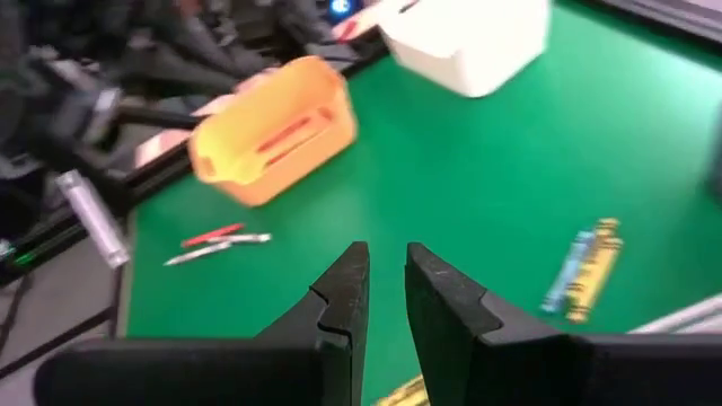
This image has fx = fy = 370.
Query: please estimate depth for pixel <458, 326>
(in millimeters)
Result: 66
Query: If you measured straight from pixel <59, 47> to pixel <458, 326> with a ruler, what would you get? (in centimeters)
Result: 34.0
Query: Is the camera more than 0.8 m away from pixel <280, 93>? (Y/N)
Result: N
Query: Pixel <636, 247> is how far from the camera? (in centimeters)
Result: 28.6
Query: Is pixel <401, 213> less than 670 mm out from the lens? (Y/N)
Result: Y
